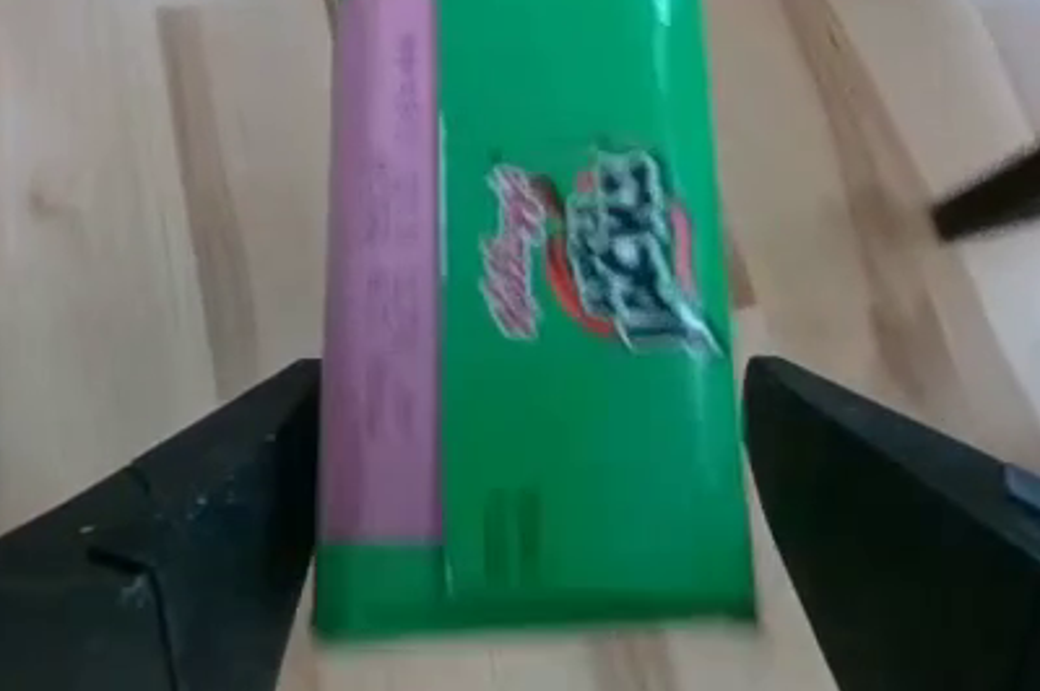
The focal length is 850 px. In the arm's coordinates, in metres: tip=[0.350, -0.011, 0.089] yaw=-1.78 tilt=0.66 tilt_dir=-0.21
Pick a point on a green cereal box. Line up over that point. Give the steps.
Green cereal box: pixel (536, 292)
Spot straight below the gripper: (562, 406)
Error right in the picture ≈ -0.005 m
Error up in the picture ≈ 0.006 m
Picture right, in the arm's axes = (cos(yaw), sin(yaw)) = (cos(-1.78), sin(-1.78)) = (-0.208, -0.978)
Picture up, in the arm's axes = (-sin(yaw), cos(yaw)) = (0.978, -0.208)
Move = error right × picture right + error up × picture up = -0.005 × (-0.208, -0.978) + 0.006 × (0.978, -0.208) = (0.007, 0.004) m
Target = tip + move = (0.350, -0.011) + (0.007, 0.004) = (0.357, -0.007) m
Distance to move = √(0.007² + 0.004²) = 0.008 m
Already lined up (within 0.02 m)? 0.008 < 0.02, so yes
